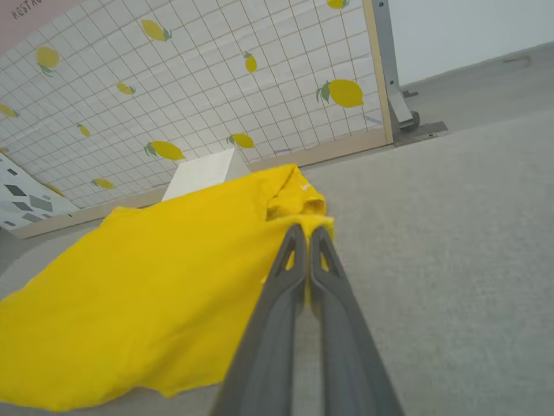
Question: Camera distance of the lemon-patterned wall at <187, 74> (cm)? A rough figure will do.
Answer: approximately 75 centimetres

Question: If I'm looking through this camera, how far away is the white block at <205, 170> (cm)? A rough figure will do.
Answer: approximately 89 centimetres

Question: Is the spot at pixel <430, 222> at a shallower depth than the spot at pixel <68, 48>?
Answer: yep

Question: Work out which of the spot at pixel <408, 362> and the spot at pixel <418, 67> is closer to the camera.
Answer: the spot at pixel <408, 362>

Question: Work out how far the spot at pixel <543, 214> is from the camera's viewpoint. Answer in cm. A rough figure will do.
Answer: approximately 20 centimetres

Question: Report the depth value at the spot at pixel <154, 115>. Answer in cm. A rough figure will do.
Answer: approximately 85 centimetres

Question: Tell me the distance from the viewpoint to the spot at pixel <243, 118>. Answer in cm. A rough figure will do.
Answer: approximately 83 centimetres

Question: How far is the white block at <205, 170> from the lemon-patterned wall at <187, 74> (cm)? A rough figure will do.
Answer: approximately 27 centimetres

